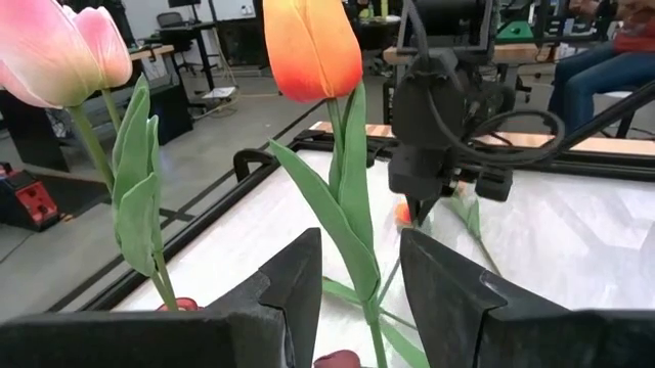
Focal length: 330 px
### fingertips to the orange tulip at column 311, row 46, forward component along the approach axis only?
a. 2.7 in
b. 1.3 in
b

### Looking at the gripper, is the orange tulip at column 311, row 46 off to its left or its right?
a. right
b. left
b

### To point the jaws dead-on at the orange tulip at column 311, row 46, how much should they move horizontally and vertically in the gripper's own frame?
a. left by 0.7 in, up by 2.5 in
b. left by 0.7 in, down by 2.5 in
a

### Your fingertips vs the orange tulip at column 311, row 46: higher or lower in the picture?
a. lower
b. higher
a

